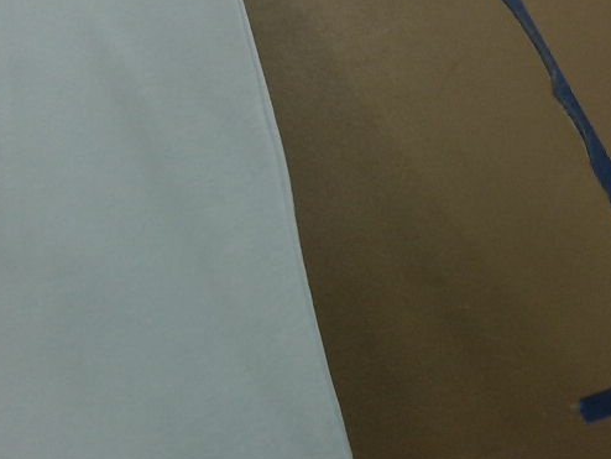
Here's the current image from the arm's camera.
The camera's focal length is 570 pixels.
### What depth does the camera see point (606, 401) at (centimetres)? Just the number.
24.7

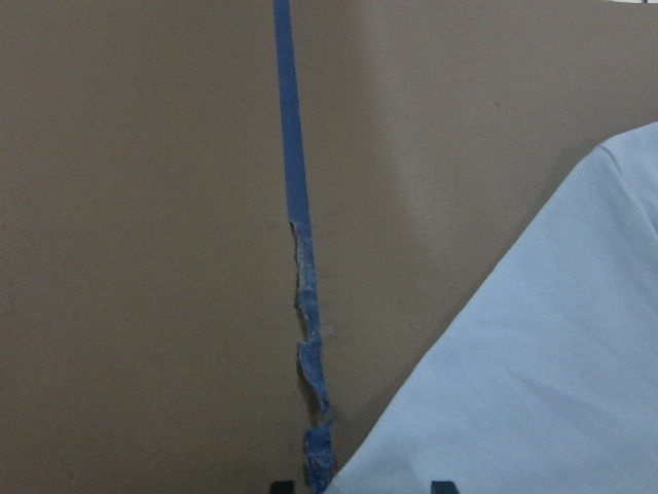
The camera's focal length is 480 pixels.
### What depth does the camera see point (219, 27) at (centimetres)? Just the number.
28.5

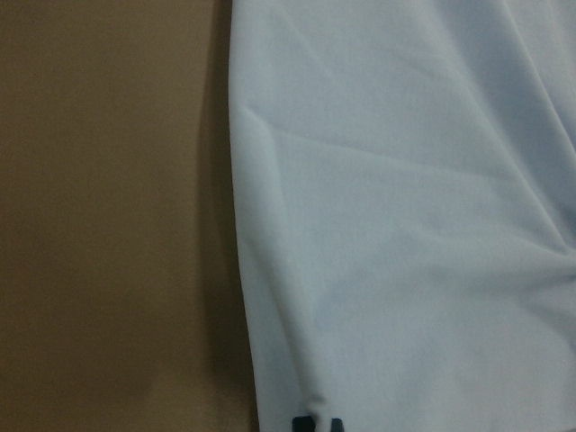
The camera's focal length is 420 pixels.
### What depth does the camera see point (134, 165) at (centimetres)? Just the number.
16.3

